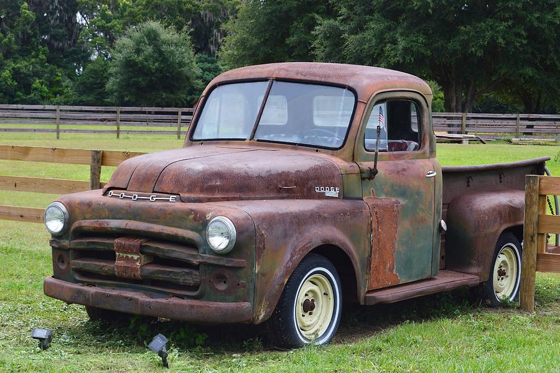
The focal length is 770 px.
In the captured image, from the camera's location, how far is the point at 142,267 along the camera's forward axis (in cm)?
492

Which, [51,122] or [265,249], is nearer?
[265,249]

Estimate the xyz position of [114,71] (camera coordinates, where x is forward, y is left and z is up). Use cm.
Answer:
(5325, 1139, 792)

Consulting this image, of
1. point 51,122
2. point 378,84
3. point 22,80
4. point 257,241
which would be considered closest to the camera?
point 257,241

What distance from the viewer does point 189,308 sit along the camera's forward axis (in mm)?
4719

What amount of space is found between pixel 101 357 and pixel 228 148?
6.18 ft

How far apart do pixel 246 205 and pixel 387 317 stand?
2.21 metres

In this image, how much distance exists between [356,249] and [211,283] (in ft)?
4.06

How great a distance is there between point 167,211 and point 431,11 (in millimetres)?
31421

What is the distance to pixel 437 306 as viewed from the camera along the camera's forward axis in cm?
696

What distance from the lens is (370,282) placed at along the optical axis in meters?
5.71

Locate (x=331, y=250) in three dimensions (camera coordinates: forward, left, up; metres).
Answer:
(5.48, -0.37, -0.46)

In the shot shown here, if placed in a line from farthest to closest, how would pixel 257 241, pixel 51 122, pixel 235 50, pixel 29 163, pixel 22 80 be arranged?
pixel 22 80
pixel 235 50
pixel 51 122
pixel 29 163
pixel 257 241

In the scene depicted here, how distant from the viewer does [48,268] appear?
8.20 meters

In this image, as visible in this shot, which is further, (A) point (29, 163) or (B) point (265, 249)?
(A) point (29, 163)

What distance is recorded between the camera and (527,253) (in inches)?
267

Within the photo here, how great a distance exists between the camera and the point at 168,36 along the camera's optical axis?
52938 millimetres

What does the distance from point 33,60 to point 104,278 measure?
59.4 meters

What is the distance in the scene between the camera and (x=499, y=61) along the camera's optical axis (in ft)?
120

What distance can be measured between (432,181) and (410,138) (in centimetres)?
40

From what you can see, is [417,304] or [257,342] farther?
[417,304]

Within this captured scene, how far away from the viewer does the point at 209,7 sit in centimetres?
6812

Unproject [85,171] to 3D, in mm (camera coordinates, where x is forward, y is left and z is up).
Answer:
(19828, 4993, 375)
